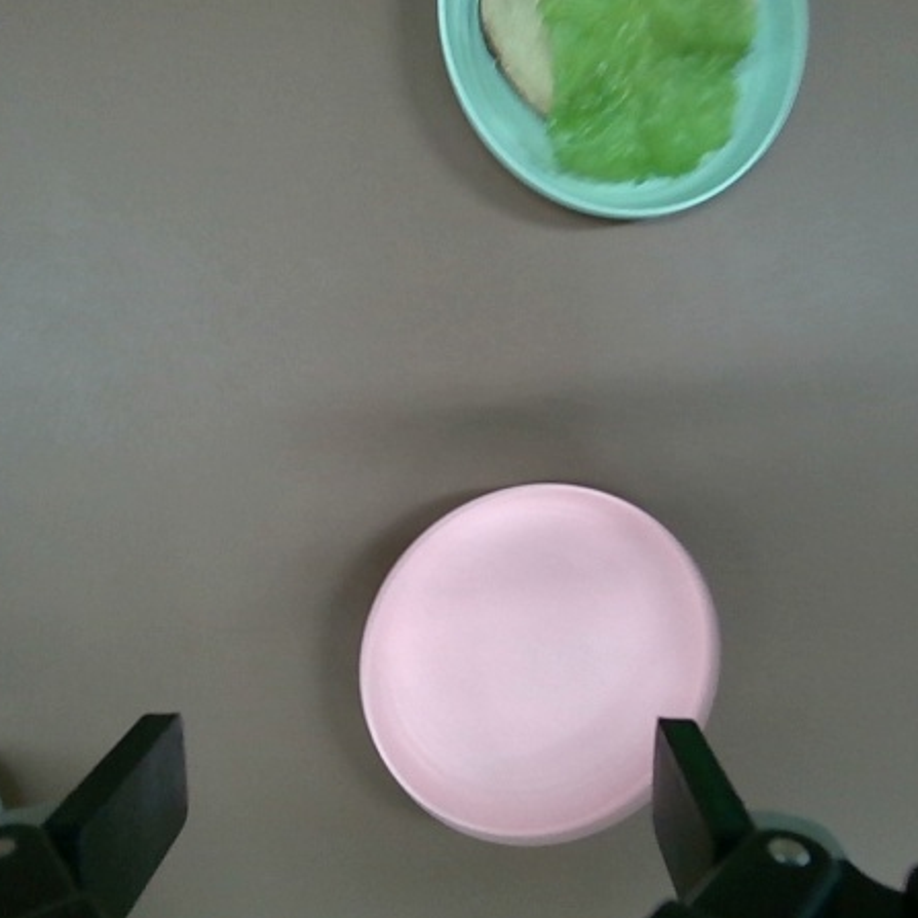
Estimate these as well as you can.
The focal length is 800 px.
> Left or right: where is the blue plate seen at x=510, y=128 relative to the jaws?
My answer: right.
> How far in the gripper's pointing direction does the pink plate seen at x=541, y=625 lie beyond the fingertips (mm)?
290 mm.
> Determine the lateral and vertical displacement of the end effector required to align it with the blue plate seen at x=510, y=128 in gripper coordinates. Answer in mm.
Aligning the claw with the blue plate seen at x=510, y=128 in the gripper's frame takes 32 mm to the right and 215 mm up.
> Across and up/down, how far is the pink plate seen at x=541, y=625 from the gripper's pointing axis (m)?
Shift 0.051 m to the right and 0.056 m down.
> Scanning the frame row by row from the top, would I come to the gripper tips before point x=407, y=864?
Yes.
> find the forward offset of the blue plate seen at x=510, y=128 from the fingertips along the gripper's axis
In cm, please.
Still 27.0 cm.
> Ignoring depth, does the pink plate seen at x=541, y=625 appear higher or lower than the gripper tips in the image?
In the image, the pink plate seen at x=541, y=625 appears higher than the gripper tips.
